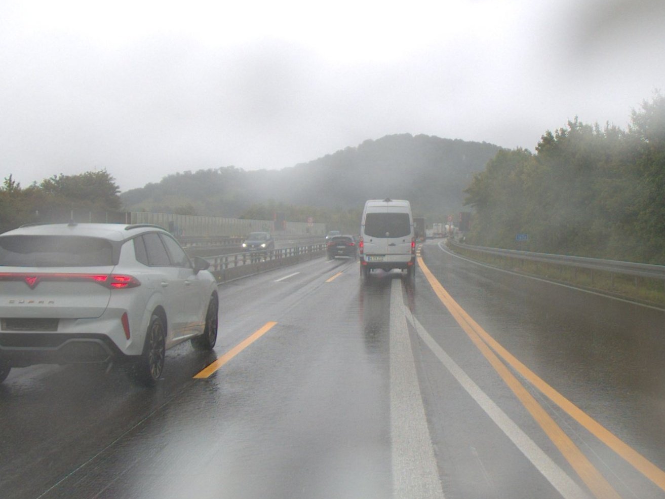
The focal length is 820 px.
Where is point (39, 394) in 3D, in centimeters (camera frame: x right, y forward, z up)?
(-245, 710, -115)

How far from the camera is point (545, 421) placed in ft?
21.1

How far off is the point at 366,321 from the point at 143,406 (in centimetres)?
2081

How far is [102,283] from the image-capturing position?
7.24m

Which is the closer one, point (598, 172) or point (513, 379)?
point (513, 379)

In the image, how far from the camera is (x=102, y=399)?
23.5 feet

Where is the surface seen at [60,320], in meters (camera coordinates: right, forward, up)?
(-2.27, 7.08, -0.57)

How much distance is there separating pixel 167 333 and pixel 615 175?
32810mm

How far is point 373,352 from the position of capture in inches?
1096

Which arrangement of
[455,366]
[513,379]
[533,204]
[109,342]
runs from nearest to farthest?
[109,342] → [513,379] → [455,366] → [533,204]

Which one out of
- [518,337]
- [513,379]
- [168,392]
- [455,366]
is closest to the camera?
[168,392]

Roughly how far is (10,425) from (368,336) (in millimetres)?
21212

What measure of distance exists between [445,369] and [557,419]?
2.61m

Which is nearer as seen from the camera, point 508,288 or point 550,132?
point 508,288

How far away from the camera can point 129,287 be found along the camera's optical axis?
741 centimetres

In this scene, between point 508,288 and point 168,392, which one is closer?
point 168,392

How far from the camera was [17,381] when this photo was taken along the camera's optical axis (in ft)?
23.2

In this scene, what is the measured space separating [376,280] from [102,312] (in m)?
21.0

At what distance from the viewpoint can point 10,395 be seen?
705cm

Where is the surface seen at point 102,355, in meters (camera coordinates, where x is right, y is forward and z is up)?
(-1.97, 7.20, -0.87)

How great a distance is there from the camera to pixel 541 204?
49272 mm

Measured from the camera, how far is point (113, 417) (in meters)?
7.20

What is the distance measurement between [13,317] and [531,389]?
474cm
